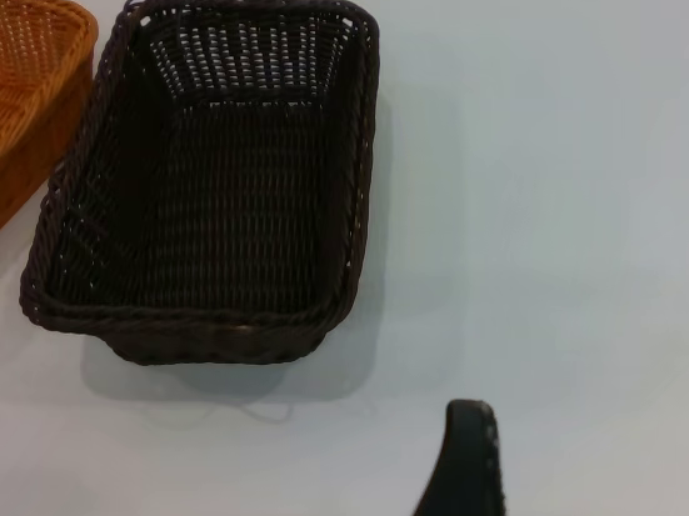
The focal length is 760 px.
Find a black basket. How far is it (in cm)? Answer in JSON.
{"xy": [205, 178], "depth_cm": 63.1}
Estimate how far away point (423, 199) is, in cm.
59.9
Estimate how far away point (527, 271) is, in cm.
55.9
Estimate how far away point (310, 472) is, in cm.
48.3
